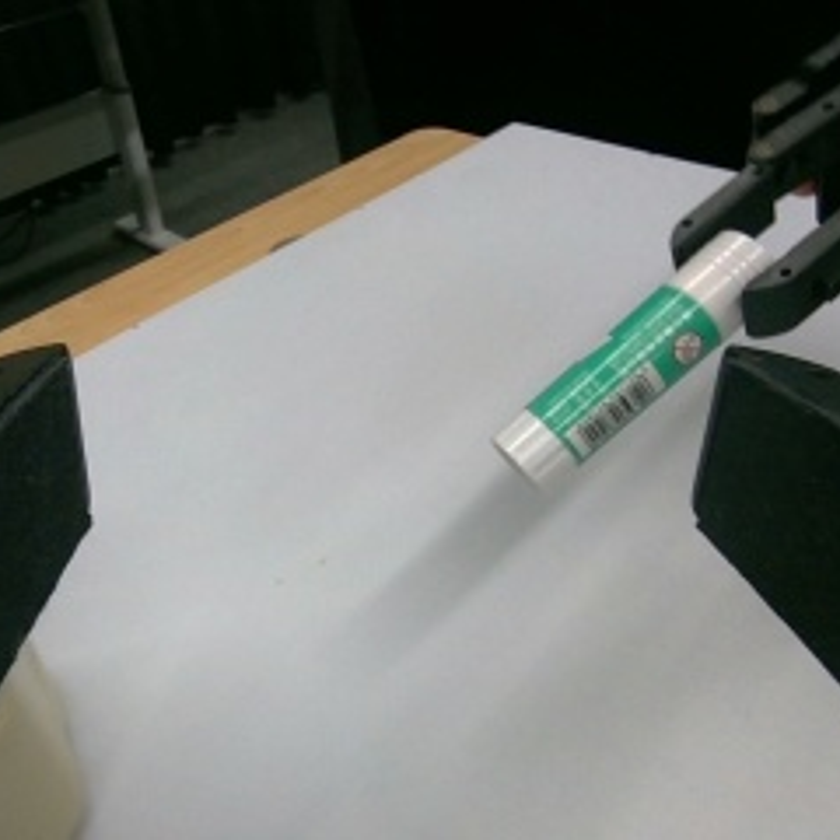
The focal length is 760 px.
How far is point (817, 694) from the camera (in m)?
0.243
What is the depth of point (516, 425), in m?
0.229
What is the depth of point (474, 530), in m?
0.311
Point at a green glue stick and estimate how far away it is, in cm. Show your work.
Position in the image: (680, 323)
Edge pixels: (520, 468), (764, 248)
Size in the image = sqrt((764 - 520)^2 + (468 - 248)^2) = 329 px
Physical size: about 9.6 cm
Distance from the camera = focal length * physical size / size in the image = 760 * 9.6 / 329 = 22.2 cm
